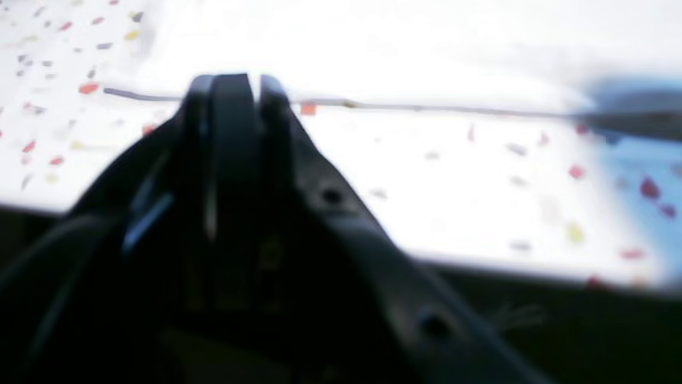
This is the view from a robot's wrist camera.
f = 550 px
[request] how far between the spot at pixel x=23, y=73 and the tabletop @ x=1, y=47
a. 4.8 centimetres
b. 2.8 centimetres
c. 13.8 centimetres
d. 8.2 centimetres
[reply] a
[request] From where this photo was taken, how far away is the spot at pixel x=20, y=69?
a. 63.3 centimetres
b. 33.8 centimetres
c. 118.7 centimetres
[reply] b
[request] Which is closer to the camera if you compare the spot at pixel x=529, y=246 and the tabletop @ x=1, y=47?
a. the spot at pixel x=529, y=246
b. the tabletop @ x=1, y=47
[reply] a
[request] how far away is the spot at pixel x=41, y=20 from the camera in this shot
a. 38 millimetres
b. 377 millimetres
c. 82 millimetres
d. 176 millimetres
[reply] b
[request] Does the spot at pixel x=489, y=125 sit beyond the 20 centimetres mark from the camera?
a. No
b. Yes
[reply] b
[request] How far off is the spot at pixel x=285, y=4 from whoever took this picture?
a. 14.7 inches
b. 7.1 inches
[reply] a
